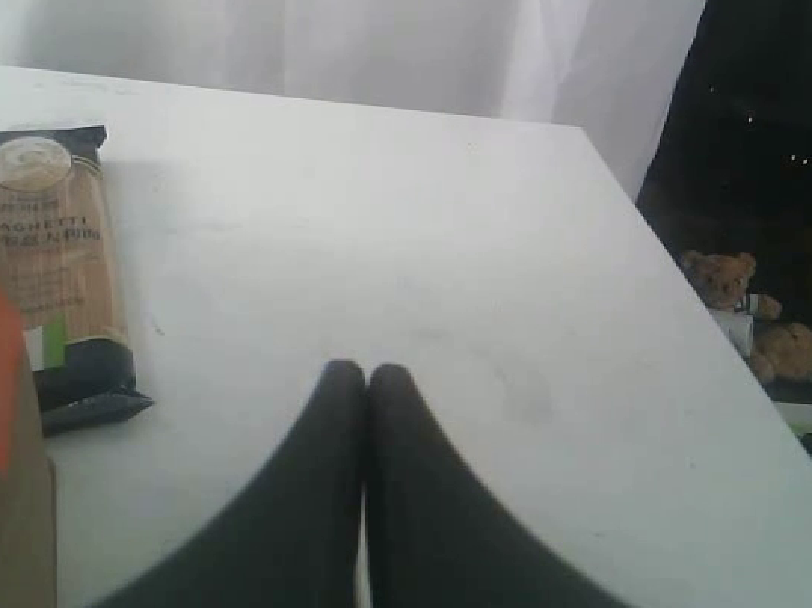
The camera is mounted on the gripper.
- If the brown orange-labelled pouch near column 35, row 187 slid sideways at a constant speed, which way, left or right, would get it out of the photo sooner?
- Left.
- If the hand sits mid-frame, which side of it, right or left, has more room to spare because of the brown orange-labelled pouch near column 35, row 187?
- Right.
